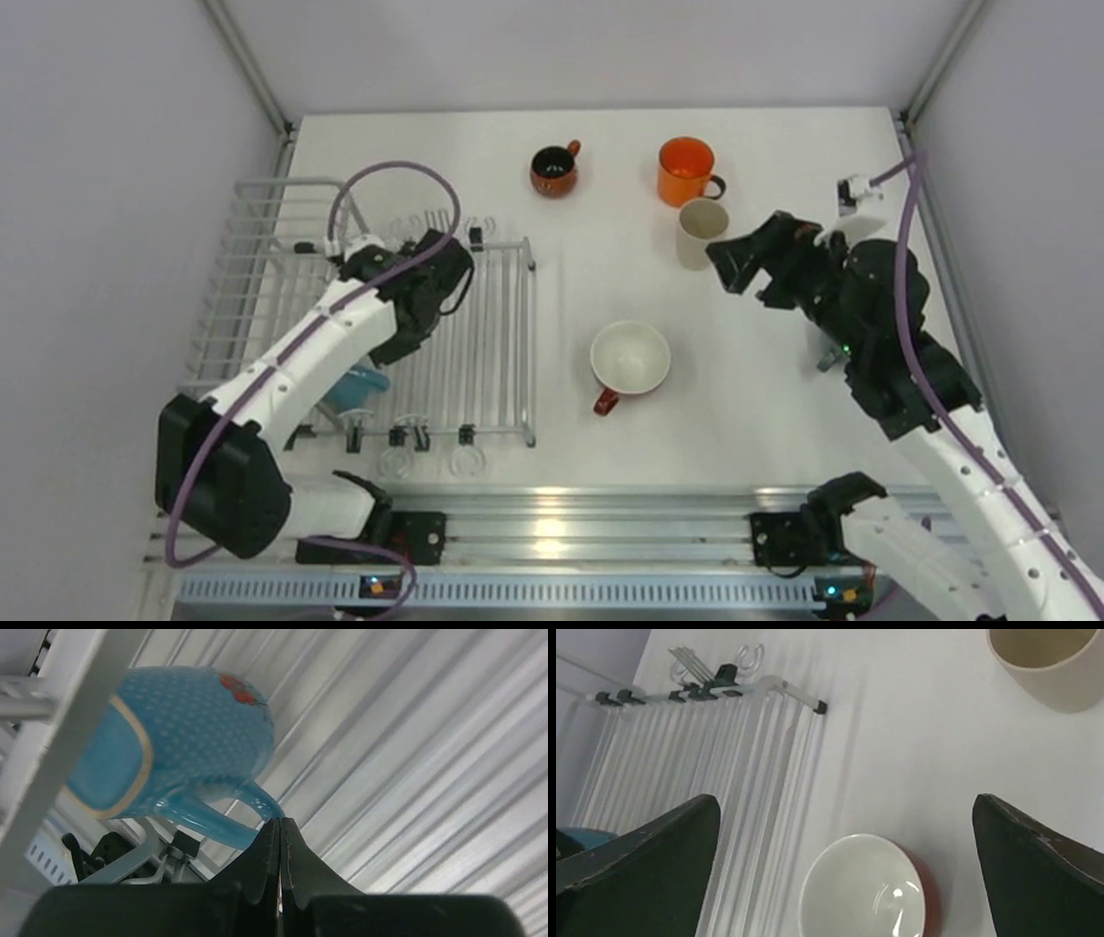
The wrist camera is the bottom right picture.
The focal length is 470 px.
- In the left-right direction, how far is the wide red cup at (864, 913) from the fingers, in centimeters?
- 1.1cm to the right.
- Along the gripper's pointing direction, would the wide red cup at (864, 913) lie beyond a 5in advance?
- No.
